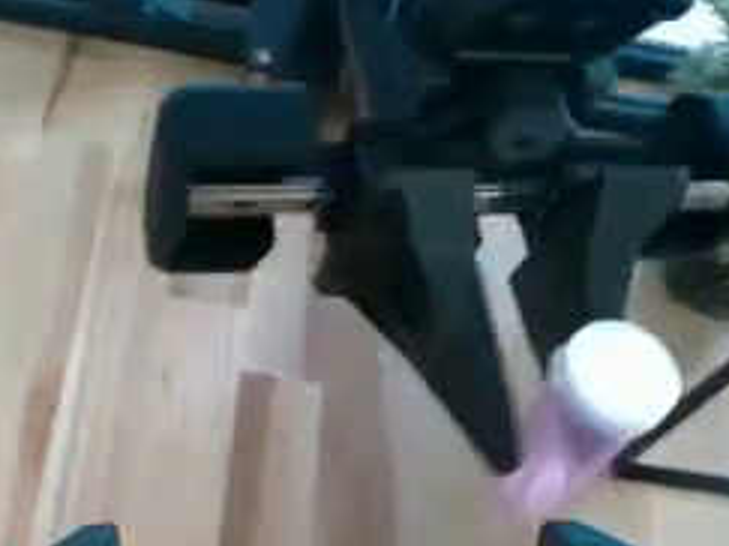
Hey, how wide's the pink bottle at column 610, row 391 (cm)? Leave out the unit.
2.4
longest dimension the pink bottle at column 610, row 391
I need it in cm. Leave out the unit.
5.5
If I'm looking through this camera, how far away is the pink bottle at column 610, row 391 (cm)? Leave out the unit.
24.2
